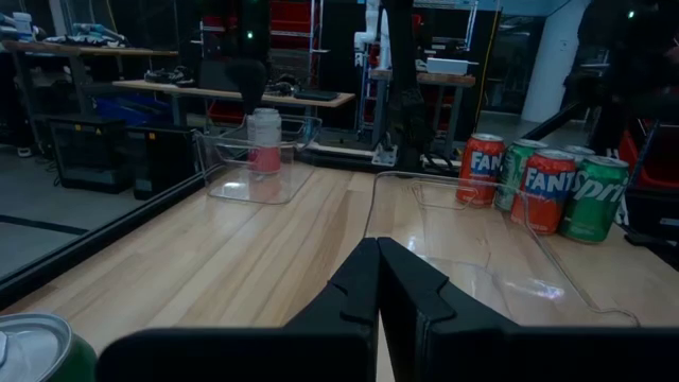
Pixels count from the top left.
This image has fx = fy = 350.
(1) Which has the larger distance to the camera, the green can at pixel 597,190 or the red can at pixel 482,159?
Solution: the red can
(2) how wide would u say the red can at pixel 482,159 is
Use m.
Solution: 0.06 m
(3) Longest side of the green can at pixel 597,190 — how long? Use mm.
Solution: 123 mm
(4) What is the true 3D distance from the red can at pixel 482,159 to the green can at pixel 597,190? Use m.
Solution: 0.17 m
